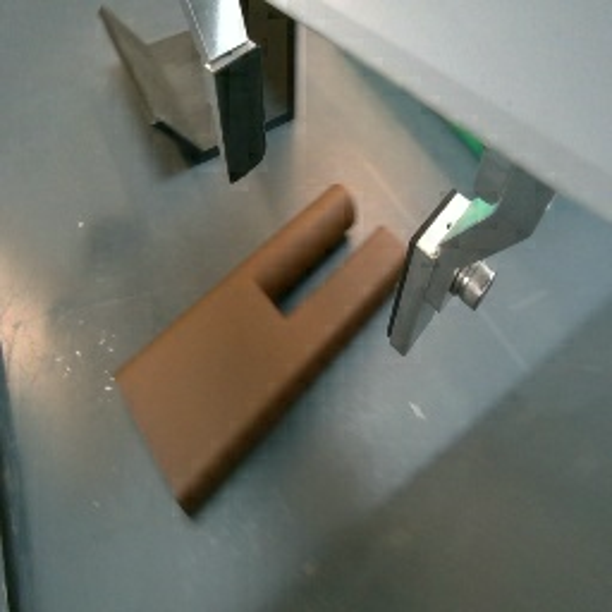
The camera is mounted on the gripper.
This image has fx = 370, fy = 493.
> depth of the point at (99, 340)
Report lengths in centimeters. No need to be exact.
Somewhere near 20 centimeters.
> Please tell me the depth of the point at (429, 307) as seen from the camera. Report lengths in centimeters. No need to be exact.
12 centimeters, roughly.
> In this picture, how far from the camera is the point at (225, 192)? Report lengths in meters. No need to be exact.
It's roughly 0.25 meters from the lens.
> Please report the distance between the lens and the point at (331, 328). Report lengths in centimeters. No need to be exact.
Maybe 19 centimeters.
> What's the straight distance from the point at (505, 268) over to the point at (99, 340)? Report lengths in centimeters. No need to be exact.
roughly 24 centimeters
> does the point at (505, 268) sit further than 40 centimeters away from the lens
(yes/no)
no
